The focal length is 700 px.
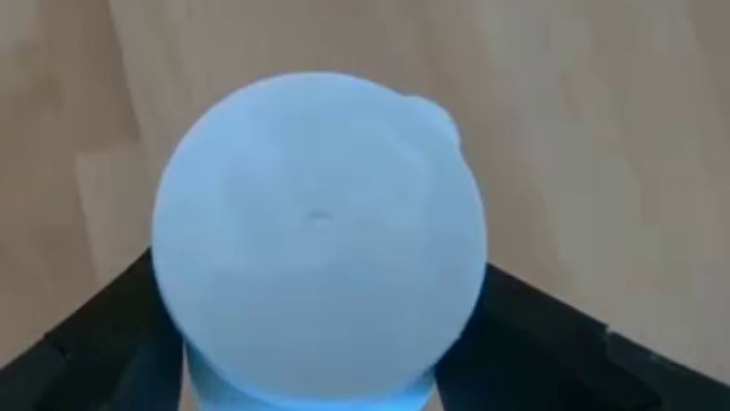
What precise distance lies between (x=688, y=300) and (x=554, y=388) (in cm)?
15.1

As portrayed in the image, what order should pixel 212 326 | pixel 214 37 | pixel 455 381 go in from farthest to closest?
1. pixel 214 37
2. pixel 455 381
3. pixel 212 326

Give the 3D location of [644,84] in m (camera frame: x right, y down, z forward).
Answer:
(0.079, -0.035, 0.215)

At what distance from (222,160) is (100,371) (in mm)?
28

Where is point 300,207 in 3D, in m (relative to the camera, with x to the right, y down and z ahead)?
(-0.007, 0.000, 0.079)

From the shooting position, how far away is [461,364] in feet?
0.31

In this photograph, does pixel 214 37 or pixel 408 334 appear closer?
pixel 408 334

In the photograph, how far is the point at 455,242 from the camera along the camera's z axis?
0.08 meters

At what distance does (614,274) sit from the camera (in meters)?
0.21

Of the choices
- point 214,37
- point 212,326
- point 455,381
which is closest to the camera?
point 212,326

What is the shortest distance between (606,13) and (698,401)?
0.17 m

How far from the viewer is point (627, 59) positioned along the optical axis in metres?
0.21

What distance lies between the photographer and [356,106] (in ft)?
0.27

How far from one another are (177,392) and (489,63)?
0.487 ft

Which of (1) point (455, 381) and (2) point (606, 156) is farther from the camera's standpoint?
(2) point (606, 156)

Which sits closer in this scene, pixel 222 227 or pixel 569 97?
pixel 222 227

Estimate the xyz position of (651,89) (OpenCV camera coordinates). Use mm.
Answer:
(81, -34, 215)

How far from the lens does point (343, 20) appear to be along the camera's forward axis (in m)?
0.20

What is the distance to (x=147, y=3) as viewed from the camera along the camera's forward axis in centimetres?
19.6

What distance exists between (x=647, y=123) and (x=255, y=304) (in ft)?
0.55

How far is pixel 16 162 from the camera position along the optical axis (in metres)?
0.23

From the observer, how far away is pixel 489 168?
207 millimetres

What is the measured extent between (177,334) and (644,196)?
16.2cm
